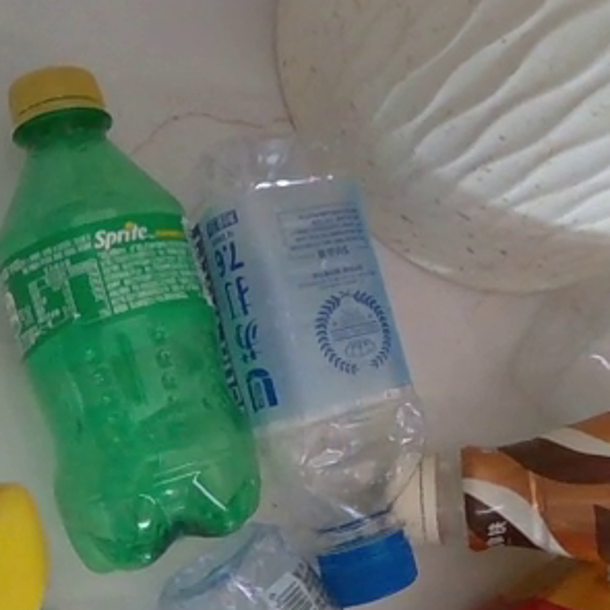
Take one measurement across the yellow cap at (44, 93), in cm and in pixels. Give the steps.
Physical size ≈ 2.9 cm
Edges: (9, 101), (99, 82)
Size in pixels = √((99 - 9)² + (101 - 82)²) = 92 px
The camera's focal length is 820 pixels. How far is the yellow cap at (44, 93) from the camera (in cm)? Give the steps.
Distance = focal length · physical size / size in pixels = 820 · 2.9 / 92 = 25.8 cm
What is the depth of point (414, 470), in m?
0.296
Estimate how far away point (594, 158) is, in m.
0.246
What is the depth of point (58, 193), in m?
0.251
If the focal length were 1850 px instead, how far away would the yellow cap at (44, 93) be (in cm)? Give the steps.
Distance = focal length · physical size / size in pixels = 1850 · 2.9 / 92 = 58.3 cm
